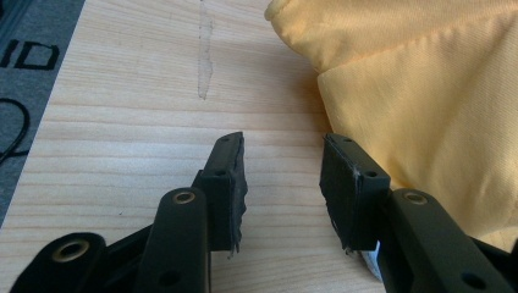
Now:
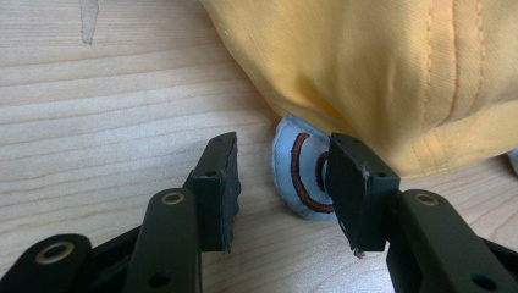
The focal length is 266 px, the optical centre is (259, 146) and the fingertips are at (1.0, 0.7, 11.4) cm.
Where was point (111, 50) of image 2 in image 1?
[220, 106]
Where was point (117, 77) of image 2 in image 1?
[224, 130]
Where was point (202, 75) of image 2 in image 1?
[291, 138]
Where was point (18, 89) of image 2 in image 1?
[147, 129]
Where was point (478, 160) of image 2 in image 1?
out of view
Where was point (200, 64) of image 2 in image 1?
[291, 129]
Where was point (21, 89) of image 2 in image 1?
[149, 129]
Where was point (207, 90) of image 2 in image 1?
[295, 153]
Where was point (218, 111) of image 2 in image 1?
[303, 173]
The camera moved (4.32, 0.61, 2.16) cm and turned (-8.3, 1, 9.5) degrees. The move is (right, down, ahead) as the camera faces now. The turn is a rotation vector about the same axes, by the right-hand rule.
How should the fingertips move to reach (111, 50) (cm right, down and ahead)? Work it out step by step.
Same point in image 1: (220, 106)
Lens distortion: small
Without the rotation = (220, 106) rotated by (8.3, -1, -9.5) degrees = (204, 73)
Shift in x = 204 − 111 = 93 px
Pixels from centre = 204 − 259 = -55 px
Depth = (focal length × move right − pixels from centre × move ahead) ÷ shift = (266 × 4.32 − (-55) × 2.16) ÷ 93 = (1149.12 − (-118.8)) ÷ 93 = 1267.92 ÷ 93 = 13.6 cm
Right of the camera = (x − centre x) × depth ÷ focal length = (111 − 259) × 13.6 ÷ 266 = -7.6 cm
Down from the camera = (y − centre y) × depth ÷ focal length = (50 − 146) × 13.6 ÷ 266 = -4.9 cm
From the fingertips = (right, down, depth) − fingertips = (-7.6, -4.9, 13.6) − (1.0, 0.7, 11.4) = (-8.6, -5.6, 2.2) cm
If I closed now, would that point be between the fingertips? no
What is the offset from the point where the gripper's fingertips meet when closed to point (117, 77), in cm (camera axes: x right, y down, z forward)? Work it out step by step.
Same point in image 1: (224, 130)
Lens distortion: small
Without the rotation = (224, 130) rotated by (8.3, -1, -9.5) degrees = (213, 97)
Shift in x = 213 − 117 = 96 px
Pixels from centre = 213 − 259 = -46 px
Depth = (focal length × move right − pixels from centre × move ahead) ÷ shift = (266 × 4.32 − (-46) × 2.16) ÷ 96 = (1149.12 − (-99.36)) ÷ 96 = 1248.48 ÷ 96 = 13.0 cm
Right of the camera = (x − centre x) × depth ÷ focal length = (117 − 259) × 13.0 ÷ 266 = -6.9 cm
Down from the camera = (y − centre y) × depth ÷ focal length = (77 − 146) × 13.0 ÷ 266 = -3.4 cm
From the fingertips = (right, down, depth) − fingertips = (-6.9, -3.4, 13.0) − (1.0, 0.7, 11.4) = (-7.9, -4.1, 1.6) cm
If I closed now, would that point be between the fingertips? no
